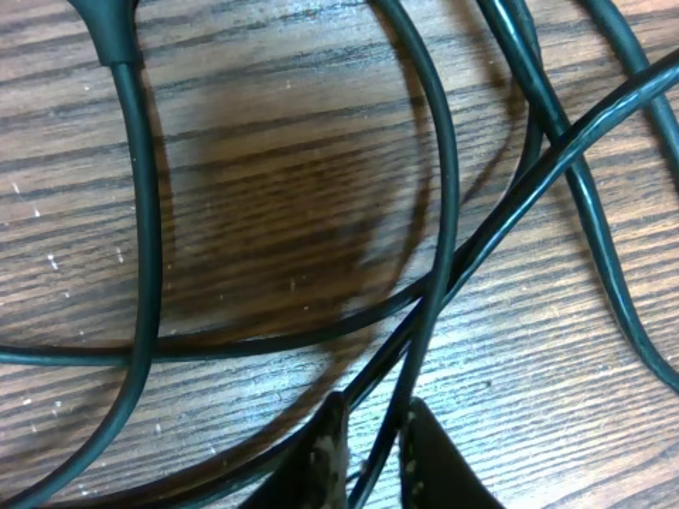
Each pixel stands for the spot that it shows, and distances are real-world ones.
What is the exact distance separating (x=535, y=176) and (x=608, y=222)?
0.026 meters

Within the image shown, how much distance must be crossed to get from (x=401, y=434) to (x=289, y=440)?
0.130 feet

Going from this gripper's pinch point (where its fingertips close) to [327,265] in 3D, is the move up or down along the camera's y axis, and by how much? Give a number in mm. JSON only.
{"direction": "up", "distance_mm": 32}

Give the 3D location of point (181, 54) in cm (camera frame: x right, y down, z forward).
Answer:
(-2.9, -3.7, 8.7)

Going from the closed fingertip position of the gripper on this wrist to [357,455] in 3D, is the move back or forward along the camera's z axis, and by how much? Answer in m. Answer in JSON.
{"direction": "forward", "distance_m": 0.023}

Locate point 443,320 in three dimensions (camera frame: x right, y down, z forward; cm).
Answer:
(2.5, 1.6, 10.8)

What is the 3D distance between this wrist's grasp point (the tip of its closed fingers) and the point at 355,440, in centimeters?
2.6

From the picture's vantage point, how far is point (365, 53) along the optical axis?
0.290 ft

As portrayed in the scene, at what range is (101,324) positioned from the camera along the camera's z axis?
0.102m

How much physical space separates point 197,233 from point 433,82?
57 millimetres

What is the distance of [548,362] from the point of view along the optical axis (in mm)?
114

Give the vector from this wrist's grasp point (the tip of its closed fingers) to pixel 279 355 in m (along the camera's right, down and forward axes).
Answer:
(-0.021, -0.010, 0.013)

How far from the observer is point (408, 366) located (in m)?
0.102

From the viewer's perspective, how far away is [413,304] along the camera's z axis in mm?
106

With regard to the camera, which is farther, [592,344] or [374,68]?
[592,344]

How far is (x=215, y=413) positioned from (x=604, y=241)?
0.327 feet

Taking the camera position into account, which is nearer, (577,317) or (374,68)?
(374,68)

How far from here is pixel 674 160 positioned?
0.097 m

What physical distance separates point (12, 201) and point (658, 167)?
137 mm

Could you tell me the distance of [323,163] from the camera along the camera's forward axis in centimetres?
9.5

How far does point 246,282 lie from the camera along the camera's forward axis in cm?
10.2

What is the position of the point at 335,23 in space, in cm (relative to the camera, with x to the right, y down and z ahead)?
(0.0, -4.4, 8.7)

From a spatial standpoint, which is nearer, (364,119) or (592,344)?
(364,119)

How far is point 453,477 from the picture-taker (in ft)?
0.198

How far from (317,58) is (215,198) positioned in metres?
0.034
